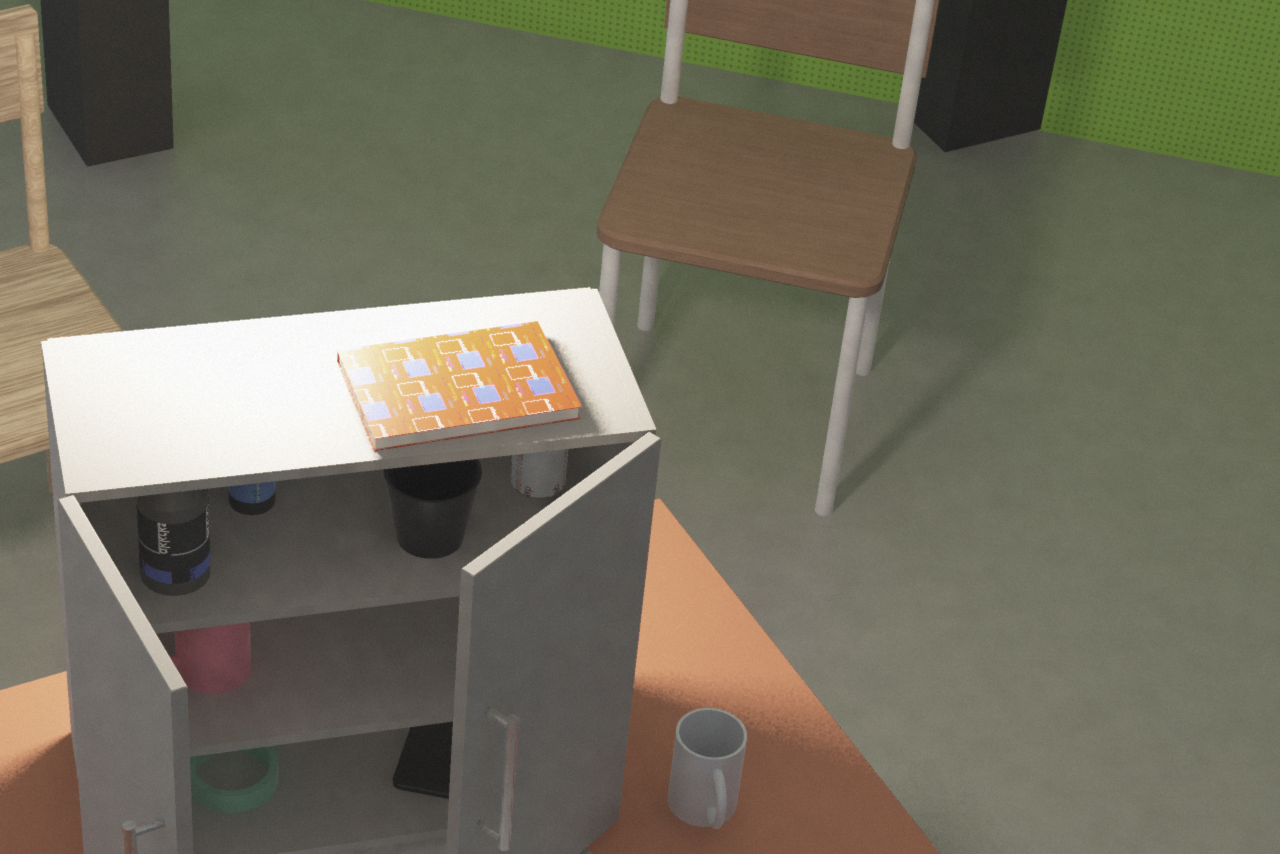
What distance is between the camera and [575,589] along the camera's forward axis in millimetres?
2384

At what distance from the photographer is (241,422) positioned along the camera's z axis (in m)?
2.35

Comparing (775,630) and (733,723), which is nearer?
(733,723)

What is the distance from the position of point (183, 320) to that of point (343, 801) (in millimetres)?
1966

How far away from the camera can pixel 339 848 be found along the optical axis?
2.63m

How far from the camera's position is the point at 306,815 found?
265.7 cm

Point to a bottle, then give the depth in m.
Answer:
(174,541), 2.370 m

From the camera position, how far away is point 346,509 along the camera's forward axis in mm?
2522

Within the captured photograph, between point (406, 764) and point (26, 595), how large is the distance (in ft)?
4.66

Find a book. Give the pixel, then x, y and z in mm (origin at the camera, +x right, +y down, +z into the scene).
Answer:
(457, 385), at (-164, -37, 2394)

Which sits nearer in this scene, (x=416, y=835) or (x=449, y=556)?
(x=449, y=556)

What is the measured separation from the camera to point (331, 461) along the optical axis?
2.32 meters

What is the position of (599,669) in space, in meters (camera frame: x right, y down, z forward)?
(-0.038, 0.227, 2.500)

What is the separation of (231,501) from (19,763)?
41.0cm

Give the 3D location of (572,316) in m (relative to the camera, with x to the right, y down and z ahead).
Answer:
(-0.063, -0.104, 2.511)

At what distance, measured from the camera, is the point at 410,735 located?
2.74 meters

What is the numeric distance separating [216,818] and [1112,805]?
1604mm

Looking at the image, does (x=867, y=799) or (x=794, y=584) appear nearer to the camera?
(x=867, y=799)

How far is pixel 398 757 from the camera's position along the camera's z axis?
8.950 ft
